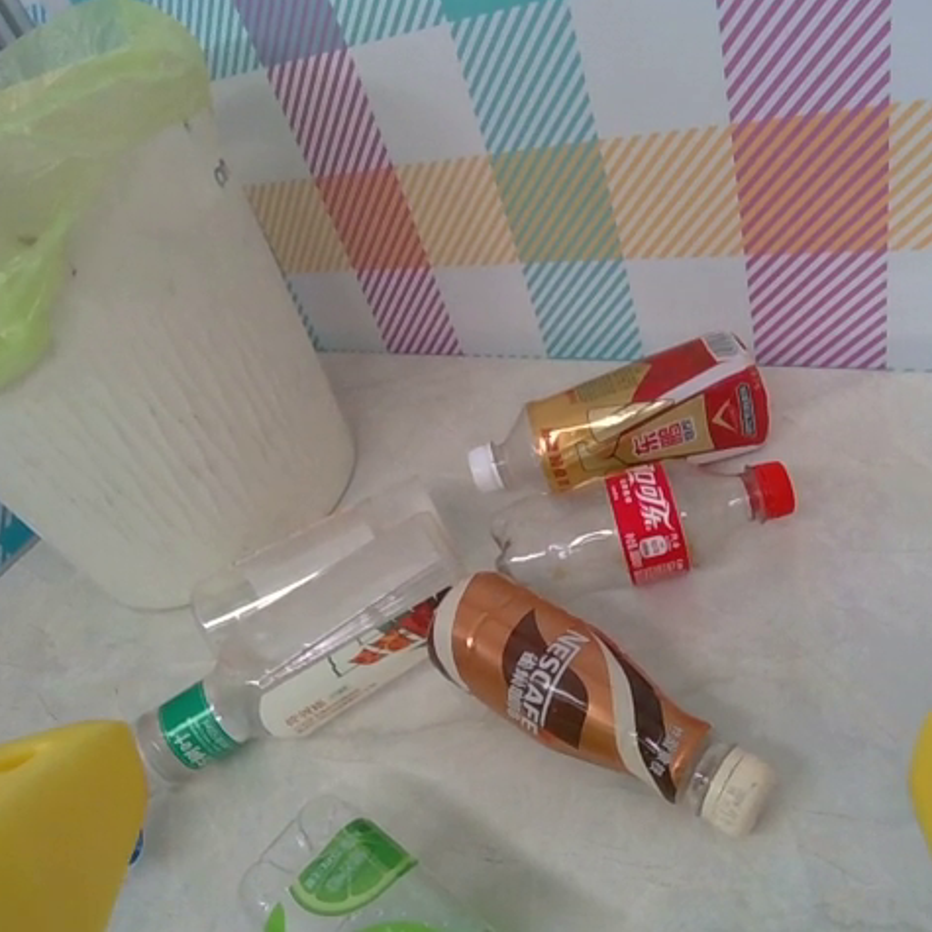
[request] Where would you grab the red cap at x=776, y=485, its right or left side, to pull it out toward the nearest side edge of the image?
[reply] right
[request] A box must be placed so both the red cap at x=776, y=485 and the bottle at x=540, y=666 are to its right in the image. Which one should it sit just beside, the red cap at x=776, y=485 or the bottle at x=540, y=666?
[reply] the bottle
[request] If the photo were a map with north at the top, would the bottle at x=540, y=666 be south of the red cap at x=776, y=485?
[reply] yes
